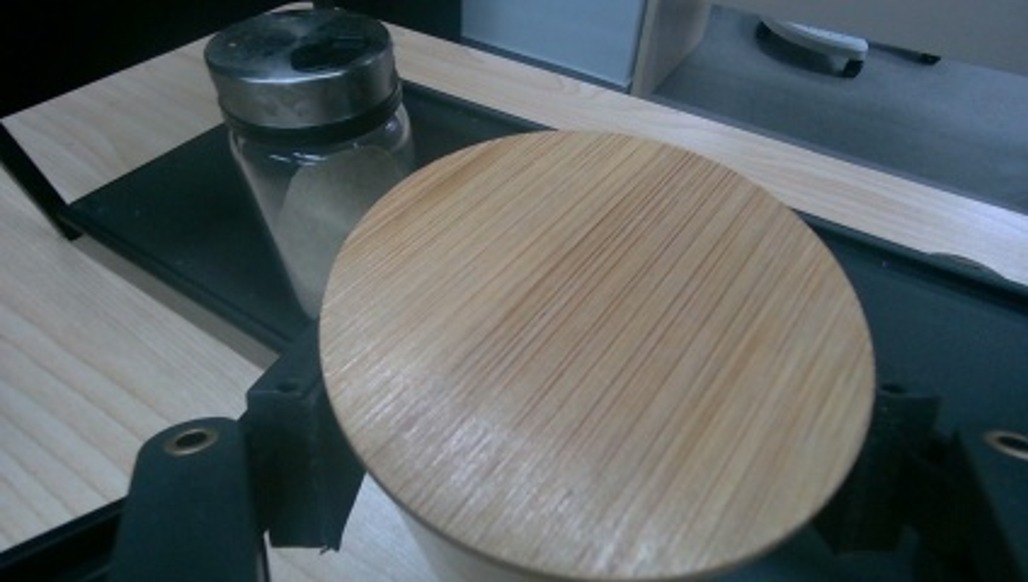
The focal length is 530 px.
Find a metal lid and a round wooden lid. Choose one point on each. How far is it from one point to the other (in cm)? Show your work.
Metal lid: at (301, 66), depth ≈ 14.4 cm
Round wooden lid: at (597, 362), depth ≈ 7.0 cm
Gap in the image plane ≈ 9.9 cm
Depth gap = 14.4 - 7.0 = 7.4 cm
Straight-line distance = √(gap in the image plane² + depth gap²) = √(9.9² + 7.4²) = 12.4 cm
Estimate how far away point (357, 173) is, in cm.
16.5
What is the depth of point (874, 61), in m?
1.972
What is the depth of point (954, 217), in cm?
28.8
